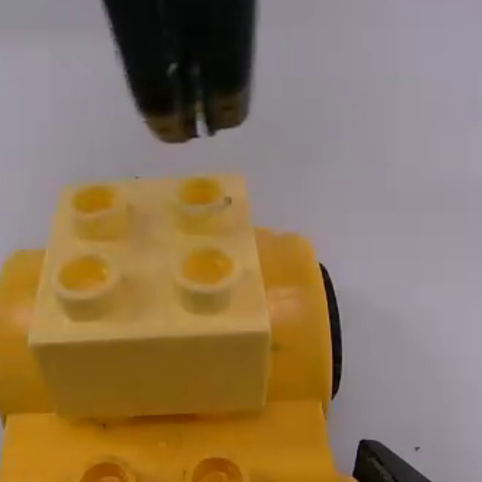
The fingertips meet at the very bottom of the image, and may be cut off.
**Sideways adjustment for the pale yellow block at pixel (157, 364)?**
The TCP must translate sideways to align with the pale yellow block, by 0.2 cm to the left.

